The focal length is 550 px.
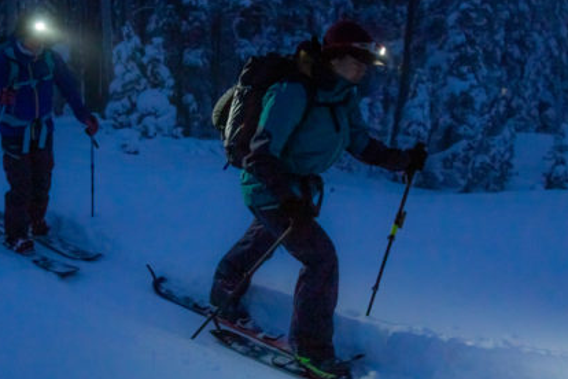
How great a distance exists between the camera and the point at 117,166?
33.4ft

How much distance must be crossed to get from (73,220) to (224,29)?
21.4 metres

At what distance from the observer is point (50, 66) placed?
589 centimetres

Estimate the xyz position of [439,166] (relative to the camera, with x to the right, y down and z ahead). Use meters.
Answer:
(6.80, -1.07, 25.22)

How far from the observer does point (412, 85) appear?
1069 inches

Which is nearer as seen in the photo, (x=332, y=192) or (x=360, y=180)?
(x=332, y=192)

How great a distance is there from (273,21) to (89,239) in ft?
49.1

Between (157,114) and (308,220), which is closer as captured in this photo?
(308,220)

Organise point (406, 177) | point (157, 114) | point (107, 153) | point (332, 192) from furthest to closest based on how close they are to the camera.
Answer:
point (157, 114) > point (107, 153) > point (332, 192) > point (406, 177)

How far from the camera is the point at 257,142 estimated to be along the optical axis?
385cm

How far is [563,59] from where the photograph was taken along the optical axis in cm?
4281

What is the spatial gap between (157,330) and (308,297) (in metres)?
1.18

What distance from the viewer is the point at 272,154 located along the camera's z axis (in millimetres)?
3824

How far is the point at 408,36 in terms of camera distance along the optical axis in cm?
2624

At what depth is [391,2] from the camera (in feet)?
95.6

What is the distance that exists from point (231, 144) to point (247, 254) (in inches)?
48.2

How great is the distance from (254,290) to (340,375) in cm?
158

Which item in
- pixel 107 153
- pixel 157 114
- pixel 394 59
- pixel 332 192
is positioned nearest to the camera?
pixel 332 192

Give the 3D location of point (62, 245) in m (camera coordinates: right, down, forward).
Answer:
(-2.60, 0.65, 6.27)

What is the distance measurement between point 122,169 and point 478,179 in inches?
732

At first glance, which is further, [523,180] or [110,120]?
[523,180]

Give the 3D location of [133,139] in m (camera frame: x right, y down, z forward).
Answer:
(-4.04, -1.33, 14.29)

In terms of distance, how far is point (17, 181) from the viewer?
586 cm
